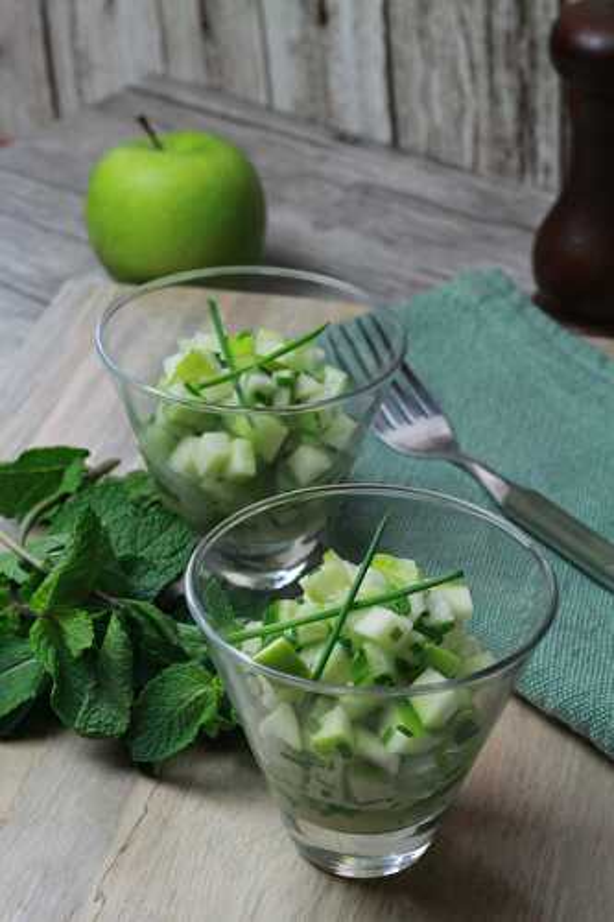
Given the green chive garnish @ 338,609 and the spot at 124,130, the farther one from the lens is the spot at 124,130.
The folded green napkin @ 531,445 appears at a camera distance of 0.743m.
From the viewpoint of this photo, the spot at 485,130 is 1.028m away.
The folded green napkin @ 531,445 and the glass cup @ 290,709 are 0.219m apart.
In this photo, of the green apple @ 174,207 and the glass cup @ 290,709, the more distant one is the green apple.
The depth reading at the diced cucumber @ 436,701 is 0.538m.
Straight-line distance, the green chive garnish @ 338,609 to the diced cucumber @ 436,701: 0.036m.
